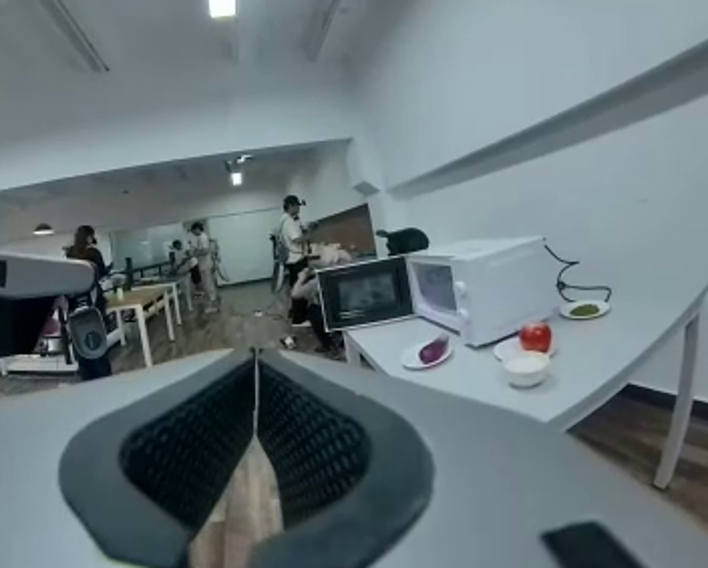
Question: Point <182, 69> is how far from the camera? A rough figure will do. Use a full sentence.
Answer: Point <182, 69> appears at a camera distance of 241 cm.

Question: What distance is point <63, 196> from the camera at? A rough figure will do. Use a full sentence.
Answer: Point <63, 196> sits 356 cm from the camera.

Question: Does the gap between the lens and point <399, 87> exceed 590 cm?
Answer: No

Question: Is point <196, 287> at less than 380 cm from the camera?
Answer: No

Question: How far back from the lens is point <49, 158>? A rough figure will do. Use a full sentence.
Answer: In this image, the depth of point <49, 158> is roughly 204 cm.

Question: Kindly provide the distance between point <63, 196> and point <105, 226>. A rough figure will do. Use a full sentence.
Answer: In the real scene, point <63, 196> and point <105, 226> are separated by 104 cm, point to point.

